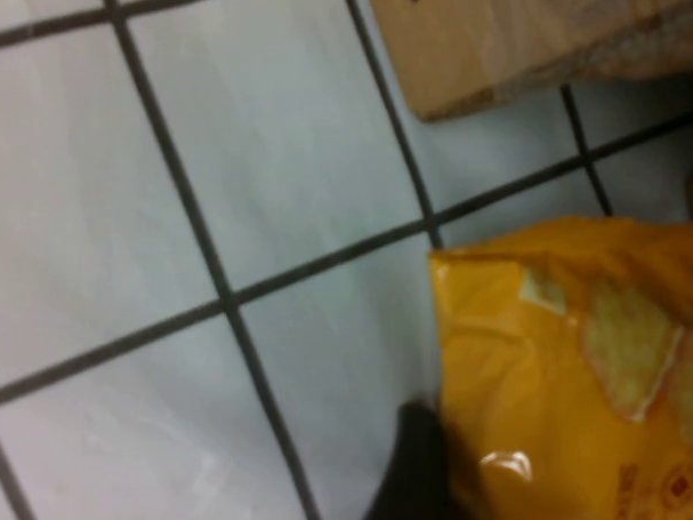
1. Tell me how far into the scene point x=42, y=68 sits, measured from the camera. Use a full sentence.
Seen from the camera, point x=42, y=68 lies at a depth of 108 mm.
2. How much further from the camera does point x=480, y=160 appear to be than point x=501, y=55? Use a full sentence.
The depth gap between point x=501, y=55 and the farther point x=480, y=160 is 38 mm.
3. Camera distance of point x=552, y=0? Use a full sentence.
Measured from the camera, point x=552, y=0 is 85 mm away.
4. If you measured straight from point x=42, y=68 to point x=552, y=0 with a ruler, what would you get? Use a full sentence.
The actual distance between point x=42, y=68 and point x=552, y=0 is close to 75 mm.
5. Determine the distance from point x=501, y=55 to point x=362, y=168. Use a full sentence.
The distance from point x=501, y=55 to point x=362, y=168 is 37 mm.
